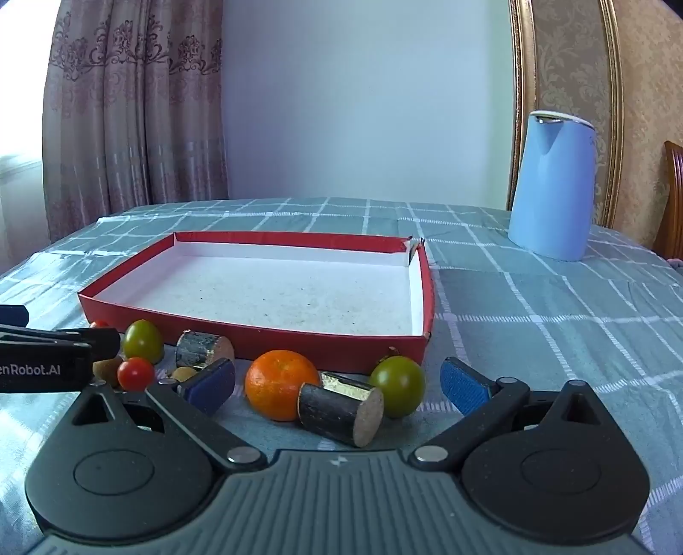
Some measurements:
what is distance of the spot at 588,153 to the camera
Close to 13.7 in.

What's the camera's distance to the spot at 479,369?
Close to 8.3 in.

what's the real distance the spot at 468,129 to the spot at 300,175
It comes to 27.5 in.

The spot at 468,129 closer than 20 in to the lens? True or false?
false

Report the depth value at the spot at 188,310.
The depth is 11.0 in.

